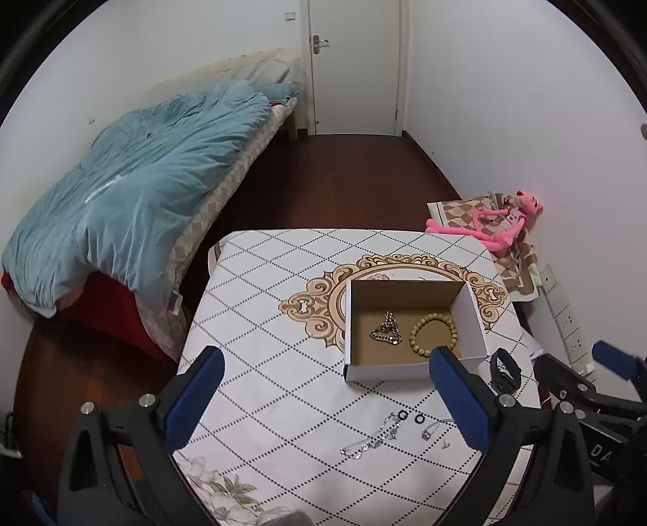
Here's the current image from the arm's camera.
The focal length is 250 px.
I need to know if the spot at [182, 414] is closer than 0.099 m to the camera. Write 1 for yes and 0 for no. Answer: 1
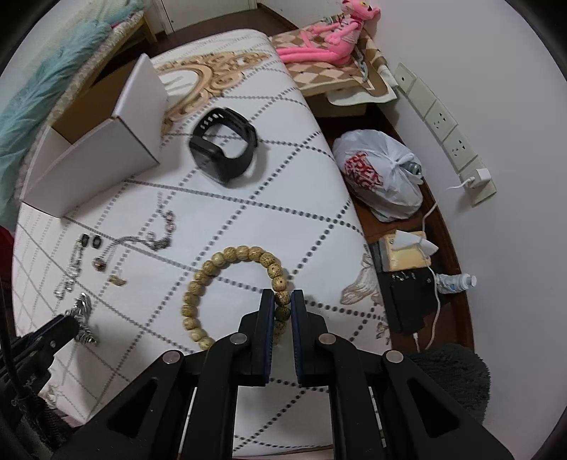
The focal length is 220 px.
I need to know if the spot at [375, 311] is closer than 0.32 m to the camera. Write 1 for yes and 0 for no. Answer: 1
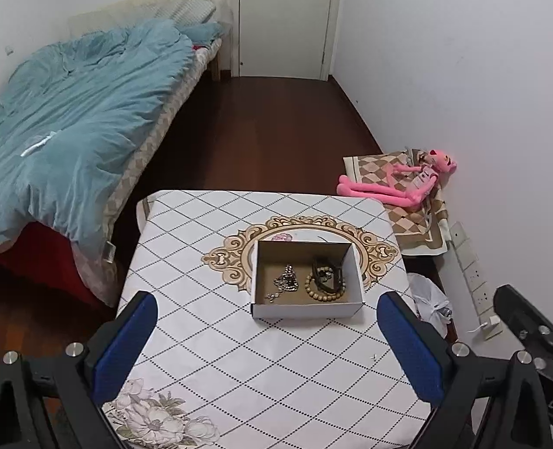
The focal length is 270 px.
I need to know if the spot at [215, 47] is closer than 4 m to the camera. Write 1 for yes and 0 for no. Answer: 1
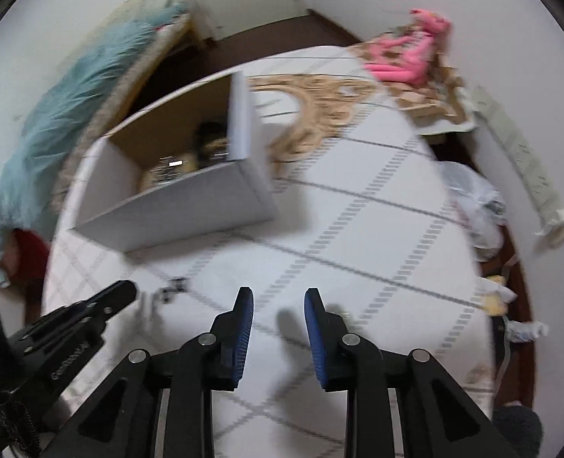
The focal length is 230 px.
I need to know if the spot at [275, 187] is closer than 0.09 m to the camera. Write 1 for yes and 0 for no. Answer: 0
